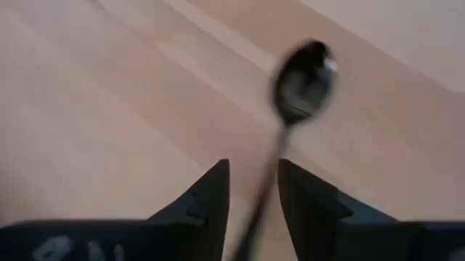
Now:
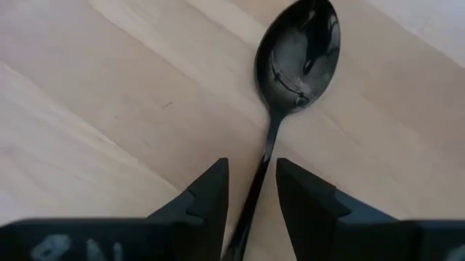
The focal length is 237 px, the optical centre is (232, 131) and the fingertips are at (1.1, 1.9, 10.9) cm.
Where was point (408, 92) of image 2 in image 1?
[399, 108]
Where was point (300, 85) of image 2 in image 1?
[301, 103]
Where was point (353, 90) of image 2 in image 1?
[352, 105]
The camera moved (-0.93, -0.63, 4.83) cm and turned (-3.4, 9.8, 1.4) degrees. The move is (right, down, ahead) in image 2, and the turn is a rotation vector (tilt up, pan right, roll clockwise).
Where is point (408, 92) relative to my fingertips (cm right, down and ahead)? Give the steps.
Same point in image 1: (399, 108)
Lens distortion: small
Without the rotation = (399, 108) rotated by (3.4, -9.8, -1.4) degrees = (345, 93)
Shift in x = 345 − 408 = -63 px
Pixels from centre = 345 − 232 = 113 px
Depth = (focal length × move right − pixels from centre × move ahead) / shift = (237 × (-0.93) − 113 × 4.83) / (-63) = (-220.41 − 545.79) / (-63) = -766.2 / (-63) = 12.2 cm
Right of the camera = (x − centre x) × depth / focal length = (408 − 232) × 12.2 / 237 = 9.1 cm
Down from the camera = (y − centre y) × depth / focal length = (92 − 131) × 12.2 / 237 = -2.0 cm
Offset = (right, down, depth) − fingertips = (9.1, -2.0, 12.2) − (1.1, 1.9, 10.9) = (8.0, -3.9, 1.3) cm
Would closing now pinch that exact spot? no
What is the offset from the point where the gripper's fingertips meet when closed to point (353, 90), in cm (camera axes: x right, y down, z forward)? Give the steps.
Same point in image 1: (352, 105)
Lens distortion: small
Without the rotation = (352, 105) rotated by (3.4, -9.8, -1.4) degrees = (305, 91)
Shift in x = 305 − 353 = -48 px
Pixels from centre = 305 − 232 = 73 px
Depth = (focal length × move right − pixels from centre × move ahead) / shift = (237 × (-0.93) − 73 × 4.83) / (-48) = (-220.41 − 352.59) / (-48) = -573 / (-48) = 11.9 cm
Right of the camera = (x − centre x) × depth / focal length = (353 − 232) × 11.9 / 237 = 6.1 cm
Down from the camera = (y − centre y) × depth / focal length = (90 − 131) × 11.9 / 237 = -2.1 cm
Offset = (right, down, depth) − fingertips = (6.1, -2.1, 11.9) − (1.1, 1.9, 10.9) = (5.0, -4.0, 1.0) cm
Would closing now pinch that exact spot? no
